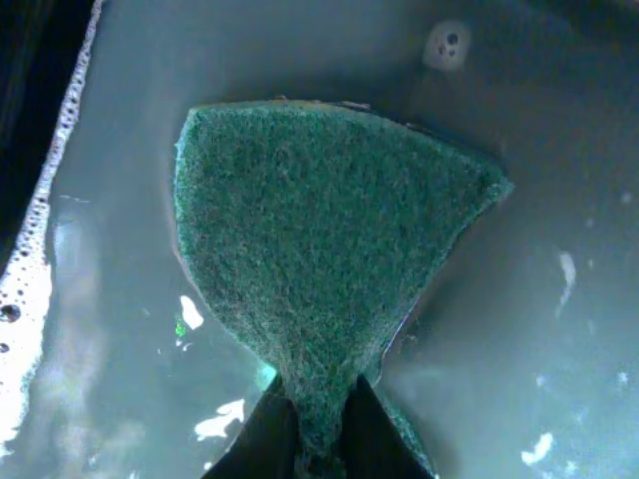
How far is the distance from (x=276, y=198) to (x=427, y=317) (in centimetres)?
4.4

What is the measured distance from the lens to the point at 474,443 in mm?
108

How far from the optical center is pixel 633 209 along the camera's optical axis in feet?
0.30

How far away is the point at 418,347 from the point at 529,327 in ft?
0.08

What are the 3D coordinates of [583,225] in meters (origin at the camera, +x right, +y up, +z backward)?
(0.057, 0.003, -0.092)

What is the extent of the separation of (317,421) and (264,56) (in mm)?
69

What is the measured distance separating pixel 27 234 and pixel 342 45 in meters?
0.08

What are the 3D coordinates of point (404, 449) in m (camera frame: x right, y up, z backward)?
(0.012, -0.030, -0.061)

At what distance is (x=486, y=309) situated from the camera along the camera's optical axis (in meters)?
0.10

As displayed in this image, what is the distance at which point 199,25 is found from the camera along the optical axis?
84mm

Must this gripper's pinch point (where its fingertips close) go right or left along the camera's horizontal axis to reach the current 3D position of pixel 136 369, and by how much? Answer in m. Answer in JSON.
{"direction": "left", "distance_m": 0.044}

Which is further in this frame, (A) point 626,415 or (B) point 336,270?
(A) point 626,415

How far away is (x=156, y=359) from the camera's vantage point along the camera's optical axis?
104mm

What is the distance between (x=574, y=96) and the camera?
85 mm

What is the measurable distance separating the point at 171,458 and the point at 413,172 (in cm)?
9.4

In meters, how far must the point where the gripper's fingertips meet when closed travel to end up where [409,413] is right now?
0.03

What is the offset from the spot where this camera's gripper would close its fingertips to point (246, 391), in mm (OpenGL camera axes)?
(-17, -4, -11)

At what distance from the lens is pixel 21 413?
108 mm

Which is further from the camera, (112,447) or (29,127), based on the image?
(112,447)

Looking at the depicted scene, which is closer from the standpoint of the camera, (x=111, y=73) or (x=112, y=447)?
(x=111, y=73)

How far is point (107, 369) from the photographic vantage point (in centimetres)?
10.5

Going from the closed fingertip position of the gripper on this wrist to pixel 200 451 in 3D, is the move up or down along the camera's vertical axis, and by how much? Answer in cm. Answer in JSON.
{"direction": "down", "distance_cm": 2.1}

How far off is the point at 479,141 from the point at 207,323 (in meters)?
0.07

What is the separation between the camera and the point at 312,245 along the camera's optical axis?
0.281ft

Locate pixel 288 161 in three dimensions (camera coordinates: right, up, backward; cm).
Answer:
(-0.6, 1.5, -8.6)
